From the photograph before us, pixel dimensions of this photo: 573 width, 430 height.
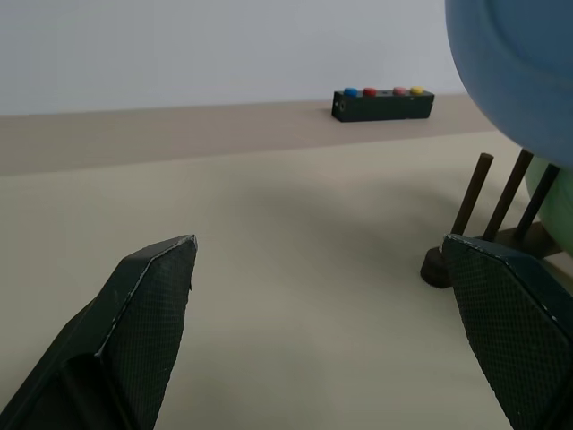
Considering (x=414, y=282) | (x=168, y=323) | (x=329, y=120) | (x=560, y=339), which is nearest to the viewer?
(x=560, y=339)

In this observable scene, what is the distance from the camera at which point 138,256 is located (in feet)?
0.250

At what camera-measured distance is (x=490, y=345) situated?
7.8 centimetres

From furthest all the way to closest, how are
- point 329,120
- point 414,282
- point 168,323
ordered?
point 329,120, point 414,282, point 168,323

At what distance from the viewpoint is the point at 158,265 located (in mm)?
76

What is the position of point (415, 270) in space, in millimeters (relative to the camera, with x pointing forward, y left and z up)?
(259, -95, -40)

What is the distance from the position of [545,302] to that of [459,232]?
7.72 inches

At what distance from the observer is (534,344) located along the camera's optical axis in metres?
0.064

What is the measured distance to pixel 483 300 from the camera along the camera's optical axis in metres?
0.081

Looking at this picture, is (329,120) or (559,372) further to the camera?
(329,120)

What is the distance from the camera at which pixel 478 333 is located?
8.3 cm

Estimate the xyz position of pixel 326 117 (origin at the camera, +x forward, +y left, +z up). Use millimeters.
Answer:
(596, -66, 166)

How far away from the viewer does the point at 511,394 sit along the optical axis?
0.070m

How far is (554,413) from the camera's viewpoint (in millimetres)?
60

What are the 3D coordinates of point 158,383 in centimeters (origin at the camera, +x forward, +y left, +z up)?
(7.3, 2.7, -3.5)

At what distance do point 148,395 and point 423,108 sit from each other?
66.7 centimetres

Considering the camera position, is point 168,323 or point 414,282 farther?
point 414,282

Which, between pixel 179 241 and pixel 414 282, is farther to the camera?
pixel 414 282

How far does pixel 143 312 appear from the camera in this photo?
68mm

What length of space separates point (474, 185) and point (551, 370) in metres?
0.190

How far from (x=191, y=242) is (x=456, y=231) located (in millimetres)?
208
